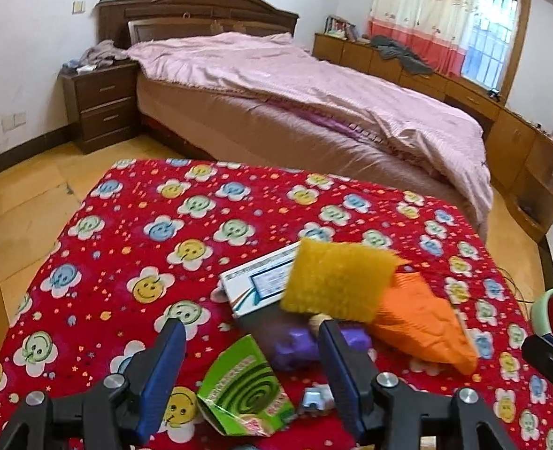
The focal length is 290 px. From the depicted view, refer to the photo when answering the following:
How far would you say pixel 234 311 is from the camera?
0.194 meters

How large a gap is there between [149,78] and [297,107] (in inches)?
36.90

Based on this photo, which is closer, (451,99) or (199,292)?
(199,292)

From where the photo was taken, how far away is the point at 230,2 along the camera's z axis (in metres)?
1.899

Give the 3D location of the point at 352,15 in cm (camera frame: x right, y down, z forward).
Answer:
(101.6, -270.5, 290.7)

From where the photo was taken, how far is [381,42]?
8.835 ft

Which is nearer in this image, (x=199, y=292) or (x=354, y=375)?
(x=354, y=375)

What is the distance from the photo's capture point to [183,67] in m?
1.342

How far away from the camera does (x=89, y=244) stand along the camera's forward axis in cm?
24.1

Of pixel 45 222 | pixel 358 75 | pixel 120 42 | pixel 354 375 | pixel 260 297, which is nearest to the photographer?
pixel 354 375

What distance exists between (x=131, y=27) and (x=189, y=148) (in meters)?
1.048

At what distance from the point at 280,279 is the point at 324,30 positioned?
3.880 meters

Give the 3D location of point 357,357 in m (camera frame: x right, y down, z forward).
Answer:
(0.026, 0.041, 0.082)

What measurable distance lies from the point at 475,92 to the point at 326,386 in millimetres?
3218

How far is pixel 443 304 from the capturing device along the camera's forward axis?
0.236m

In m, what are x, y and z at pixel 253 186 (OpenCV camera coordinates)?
(-0.029, -0.048, 0.361)

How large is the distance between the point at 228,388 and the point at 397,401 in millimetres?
135

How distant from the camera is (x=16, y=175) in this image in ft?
3.948

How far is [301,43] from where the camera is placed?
115.12 inches

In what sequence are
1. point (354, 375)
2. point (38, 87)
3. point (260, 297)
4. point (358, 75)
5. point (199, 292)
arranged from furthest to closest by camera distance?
point (358, 75) > point (38, 87) > point (199, 292) > point (260, 297) > point (354, 375)

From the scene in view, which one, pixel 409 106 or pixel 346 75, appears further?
pixel 346 75

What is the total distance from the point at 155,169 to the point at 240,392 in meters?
0.303

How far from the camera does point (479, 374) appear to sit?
196 mm
